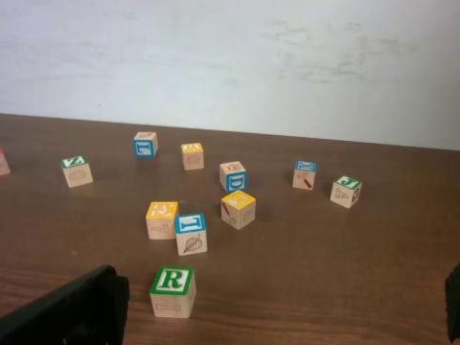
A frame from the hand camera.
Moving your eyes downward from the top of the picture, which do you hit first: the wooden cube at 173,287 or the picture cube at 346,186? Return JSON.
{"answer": "the picture cube"}
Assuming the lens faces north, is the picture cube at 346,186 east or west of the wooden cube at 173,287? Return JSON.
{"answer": "east"}
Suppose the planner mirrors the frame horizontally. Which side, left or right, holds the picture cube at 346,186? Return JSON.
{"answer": "left"}
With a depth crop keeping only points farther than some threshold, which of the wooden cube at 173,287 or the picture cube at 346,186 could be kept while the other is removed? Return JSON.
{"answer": "the picture cube"}
